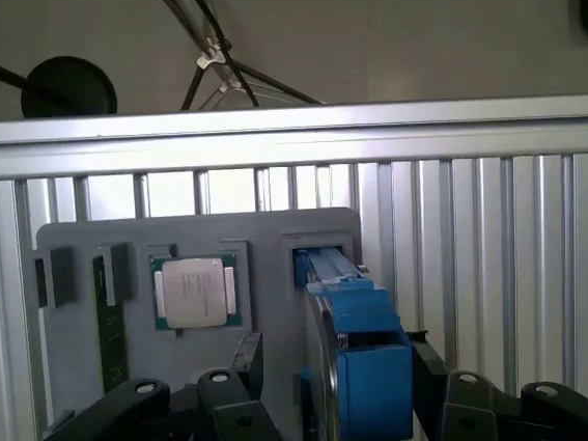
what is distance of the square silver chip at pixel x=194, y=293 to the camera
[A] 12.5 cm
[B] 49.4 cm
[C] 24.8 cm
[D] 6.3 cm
[C] 24.8 cm
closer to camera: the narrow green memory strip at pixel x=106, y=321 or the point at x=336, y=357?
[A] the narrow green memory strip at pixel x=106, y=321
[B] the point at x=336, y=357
[B] the point at x=336, y=357
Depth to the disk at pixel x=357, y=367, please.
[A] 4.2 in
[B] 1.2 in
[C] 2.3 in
[A] 4.2 in
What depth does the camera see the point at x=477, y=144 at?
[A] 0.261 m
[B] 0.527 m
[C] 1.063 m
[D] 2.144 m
[A] 0.261 m
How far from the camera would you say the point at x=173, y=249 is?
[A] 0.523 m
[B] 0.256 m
[B] 0.256 m
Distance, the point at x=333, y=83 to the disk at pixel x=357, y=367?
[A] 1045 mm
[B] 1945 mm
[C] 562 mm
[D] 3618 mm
[A] 1045 mm
